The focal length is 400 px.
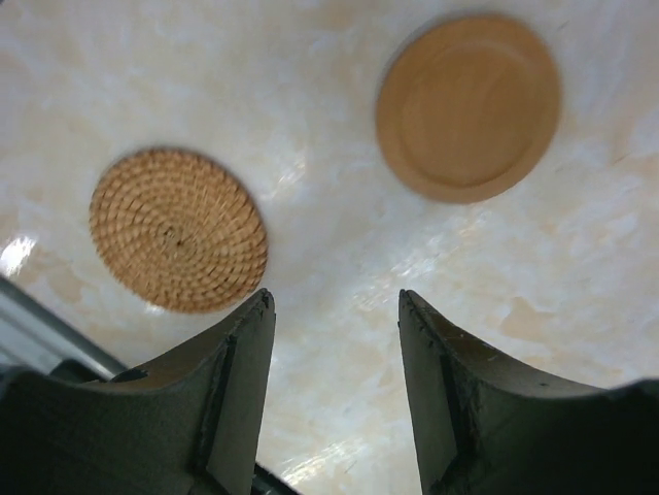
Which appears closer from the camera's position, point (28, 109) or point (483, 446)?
point (483, 446)

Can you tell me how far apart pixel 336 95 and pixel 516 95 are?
8.8 centimetres

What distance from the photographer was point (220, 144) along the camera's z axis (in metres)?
0.218

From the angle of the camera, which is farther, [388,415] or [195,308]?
[388,415]

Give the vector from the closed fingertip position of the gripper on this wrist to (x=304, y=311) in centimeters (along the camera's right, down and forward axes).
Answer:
(-2.1, 2.2, 11.4)

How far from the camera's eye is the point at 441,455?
0.091 m

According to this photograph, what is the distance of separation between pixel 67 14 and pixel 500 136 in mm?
222

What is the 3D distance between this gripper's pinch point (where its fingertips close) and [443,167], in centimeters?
10.3

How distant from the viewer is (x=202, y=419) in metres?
0.071

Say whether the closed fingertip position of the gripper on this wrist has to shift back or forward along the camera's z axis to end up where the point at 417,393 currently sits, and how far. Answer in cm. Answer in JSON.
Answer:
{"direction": "back", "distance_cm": 3.2}

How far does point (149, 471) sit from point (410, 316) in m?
0.087

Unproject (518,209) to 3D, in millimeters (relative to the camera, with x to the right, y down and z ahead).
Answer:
(103, -21, 224)

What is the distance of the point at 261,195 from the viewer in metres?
0.229

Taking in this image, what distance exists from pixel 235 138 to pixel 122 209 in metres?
0.082

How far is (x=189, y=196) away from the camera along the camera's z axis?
22.7 cm

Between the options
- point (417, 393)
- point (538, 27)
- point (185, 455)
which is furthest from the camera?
point (538, 27)

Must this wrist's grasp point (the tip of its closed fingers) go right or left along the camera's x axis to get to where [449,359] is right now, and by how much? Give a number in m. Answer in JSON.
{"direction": "right", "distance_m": 0.024}

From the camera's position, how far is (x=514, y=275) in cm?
24.2

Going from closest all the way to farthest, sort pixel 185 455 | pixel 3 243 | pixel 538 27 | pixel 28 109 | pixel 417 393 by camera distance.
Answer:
pixel 185 455, pixel 417 393, pixel 538 27, pixel 28 109, pixel 3 243

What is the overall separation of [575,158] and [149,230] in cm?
24.1

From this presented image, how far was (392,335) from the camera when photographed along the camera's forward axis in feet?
0.879

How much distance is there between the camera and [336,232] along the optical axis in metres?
0.237

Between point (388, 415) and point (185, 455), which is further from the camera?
point (388, 415)

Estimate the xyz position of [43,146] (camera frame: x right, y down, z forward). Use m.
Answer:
(-0.164, -0.057, 0.224)

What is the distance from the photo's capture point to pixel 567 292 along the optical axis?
0.245 meters

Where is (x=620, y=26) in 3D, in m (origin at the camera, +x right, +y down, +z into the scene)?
(0.131, -0.102, 0.183)

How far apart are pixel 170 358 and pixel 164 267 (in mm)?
178
